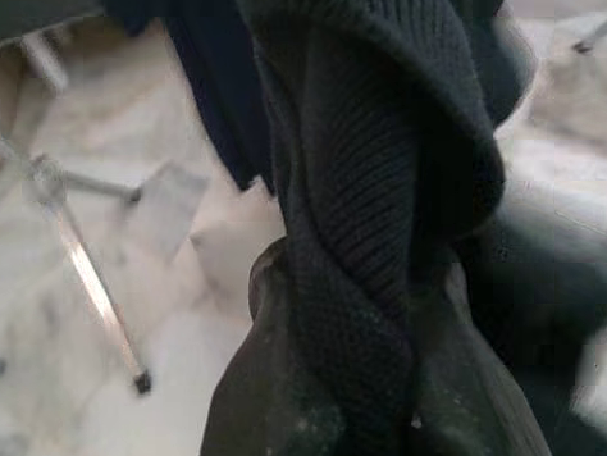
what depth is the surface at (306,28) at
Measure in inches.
2.4
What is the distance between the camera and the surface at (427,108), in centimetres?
6.1
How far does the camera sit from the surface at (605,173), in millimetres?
893
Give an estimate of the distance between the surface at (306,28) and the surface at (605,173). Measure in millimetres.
987
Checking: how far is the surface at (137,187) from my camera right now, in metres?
1.109
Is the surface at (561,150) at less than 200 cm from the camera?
yep
